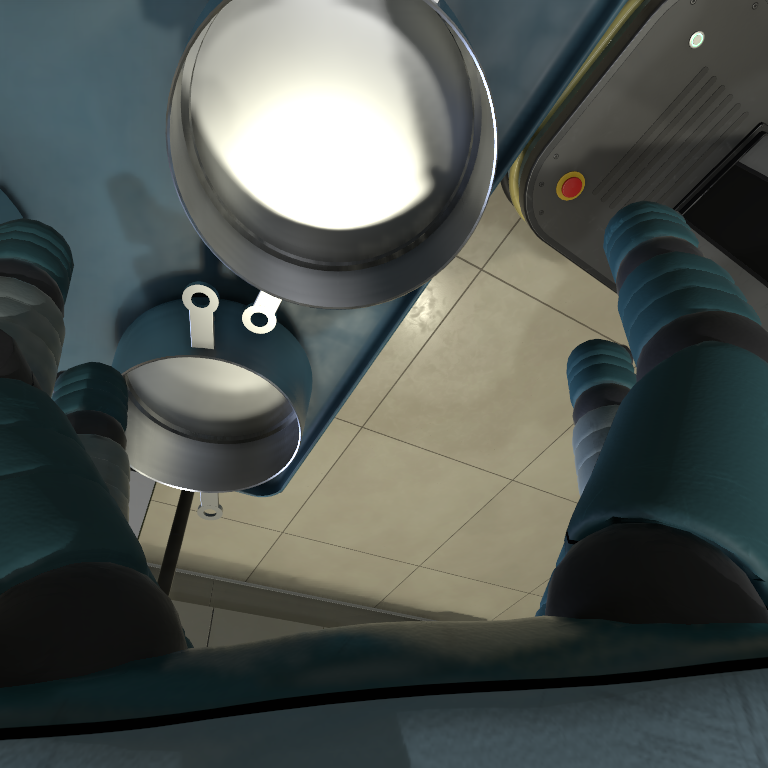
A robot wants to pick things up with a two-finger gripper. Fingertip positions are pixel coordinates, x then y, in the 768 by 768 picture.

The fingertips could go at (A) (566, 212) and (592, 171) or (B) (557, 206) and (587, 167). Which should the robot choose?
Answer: B

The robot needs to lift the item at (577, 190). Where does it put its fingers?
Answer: [[557, 199], [584, 172]]

